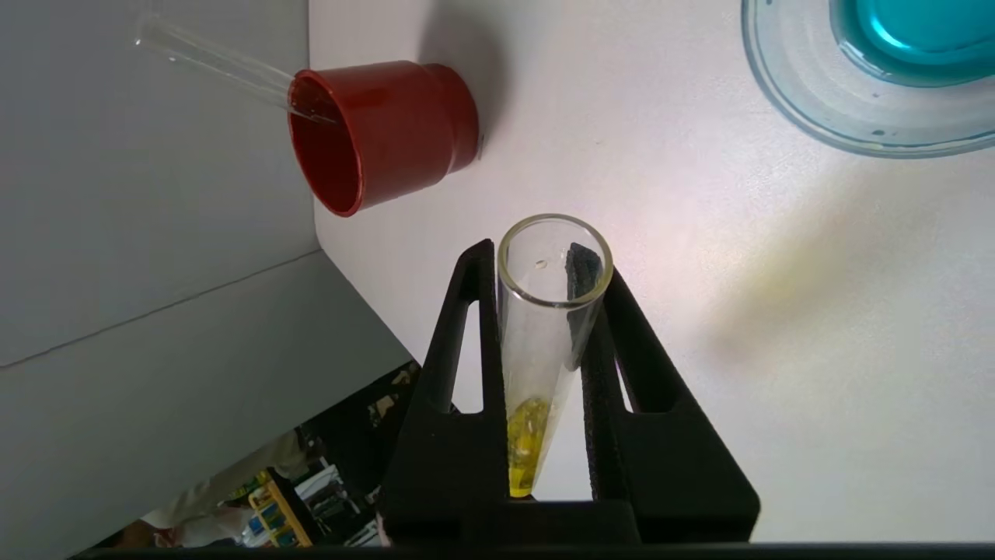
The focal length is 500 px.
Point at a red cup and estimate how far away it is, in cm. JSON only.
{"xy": [399, 142], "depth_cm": 27.4}
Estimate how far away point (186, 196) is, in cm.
45.1
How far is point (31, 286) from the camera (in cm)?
40.7
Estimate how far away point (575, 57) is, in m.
0.248
